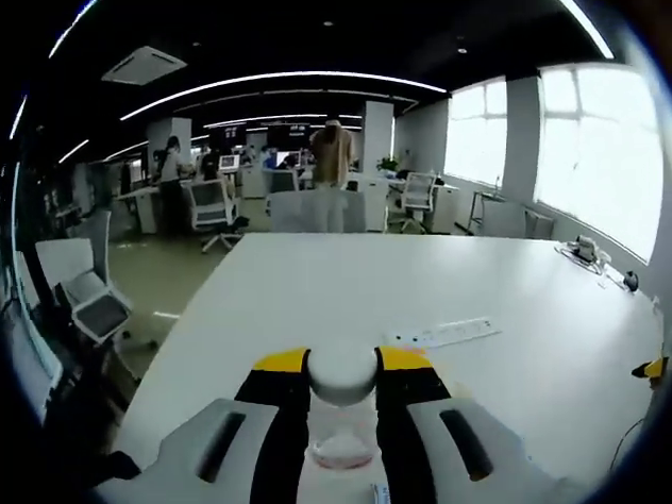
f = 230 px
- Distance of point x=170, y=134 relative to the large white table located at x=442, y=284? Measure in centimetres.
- About 523.1 cm, straight-line.
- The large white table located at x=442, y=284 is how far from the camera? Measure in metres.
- About 0.574 m from the camera.
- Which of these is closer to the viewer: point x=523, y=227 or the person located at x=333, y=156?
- The closer one is point x=523, y=227.
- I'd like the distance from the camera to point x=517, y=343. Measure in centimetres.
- Its depth is about 33.9 cm.
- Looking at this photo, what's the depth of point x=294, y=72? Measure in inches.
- Looks like 113.9 in.
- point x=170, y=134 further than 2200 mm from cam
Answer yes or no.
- Yes
